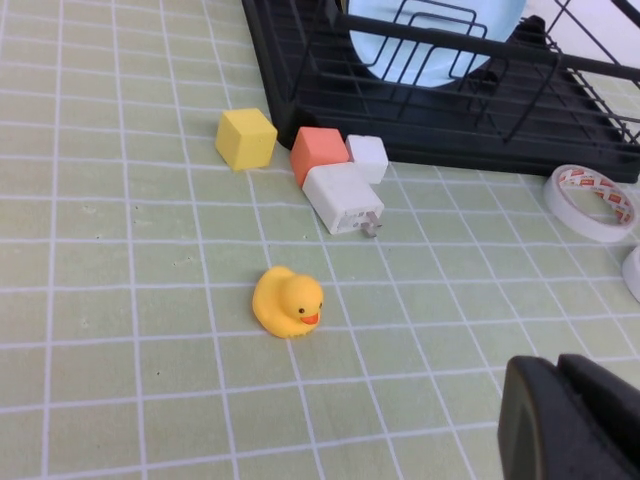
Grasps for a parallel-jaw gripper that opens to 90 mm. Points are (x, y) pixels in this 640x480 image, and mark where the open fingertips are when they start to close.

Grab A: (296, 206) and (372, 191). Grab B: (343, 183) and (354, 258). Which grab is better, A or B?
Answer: A

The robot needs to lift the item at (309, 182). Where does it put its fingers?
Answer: [[286, 199], [375, 188]]

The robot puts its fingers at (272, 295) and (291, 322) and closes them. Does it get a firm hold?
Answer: No

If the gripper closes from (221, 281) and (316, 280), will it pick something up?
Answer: Yes

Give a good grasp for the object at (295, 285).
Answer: [[255, 272], [310, 347]]

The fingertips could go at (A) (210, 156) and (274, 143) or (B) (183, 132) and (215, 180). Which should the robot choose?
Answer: A

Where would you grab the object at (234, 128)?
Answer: [[204, 127], [282, 171]]

